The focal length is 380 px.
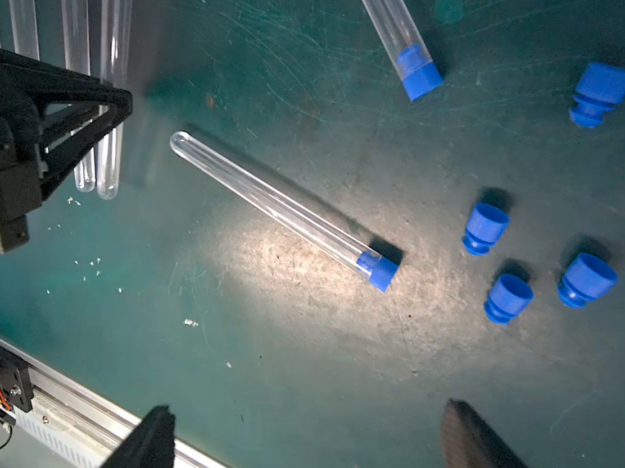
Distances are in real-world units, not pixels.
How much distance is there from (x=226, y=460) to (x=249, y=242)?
197 mm

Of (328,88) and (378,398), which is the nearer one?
(328,88)

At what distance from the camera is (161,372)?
33.4 cm

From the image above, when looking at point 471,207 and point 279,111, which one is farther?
point 279,111

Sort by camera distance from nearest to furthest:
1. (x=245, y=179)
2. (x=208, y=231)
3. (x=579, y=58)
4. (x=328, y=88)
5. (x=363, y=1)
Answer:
(x=579, y=58), (x=363, y=1), (x=328, y=88), (x=245, y=179), (x=208, y=231)

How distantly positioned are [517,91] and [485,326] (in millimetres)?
108

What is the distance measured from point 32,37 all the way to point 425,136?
305 mm

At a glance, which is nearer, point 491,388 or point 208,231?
point 491,388

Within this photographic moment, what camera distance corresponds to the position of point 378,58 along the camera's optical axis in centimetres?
18.1

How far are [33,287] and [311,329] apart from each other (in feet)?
1.07

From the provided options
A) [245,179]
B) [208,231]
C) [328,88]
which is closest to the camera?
[328,88]

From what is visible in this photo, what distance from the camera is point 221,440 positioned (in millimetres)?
325

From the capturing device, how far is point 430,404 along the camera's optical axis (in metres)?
0.23

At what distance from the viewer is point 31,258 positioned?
375 mm

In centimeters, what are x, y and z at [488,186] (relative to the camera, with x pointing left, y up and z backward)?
(-8.2, 2.1, -17.9)

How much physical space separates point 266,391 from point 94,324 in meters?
0.19

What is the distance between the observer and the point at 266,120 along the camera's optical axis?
21.6 cm

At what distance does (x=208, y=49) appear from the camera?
21.8 cm

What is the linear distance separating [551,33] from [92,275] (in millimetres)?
365

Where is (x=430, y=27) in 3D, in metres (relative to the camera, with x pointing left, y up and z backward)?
(-0.053, 0.087, -0.168)

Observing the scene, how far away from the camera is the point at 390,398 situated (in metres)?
0.24

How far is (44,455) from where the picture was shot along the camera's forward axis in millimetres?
500

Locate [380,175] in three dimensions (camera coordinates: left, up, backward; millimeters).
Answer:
(-36, 29, -199)
